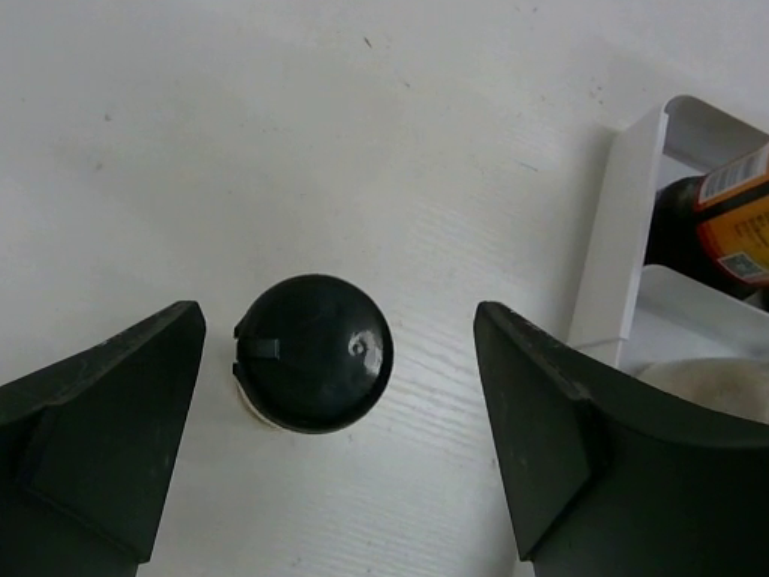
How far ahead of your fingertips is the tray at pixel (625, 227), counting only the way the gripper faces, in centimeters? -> 9.6 cm.
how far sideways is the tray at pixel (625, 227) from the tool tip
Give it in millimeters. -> Right by 129 mm.
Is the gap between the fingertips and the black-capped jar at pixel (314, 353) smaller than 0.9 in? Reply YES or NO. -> YES.
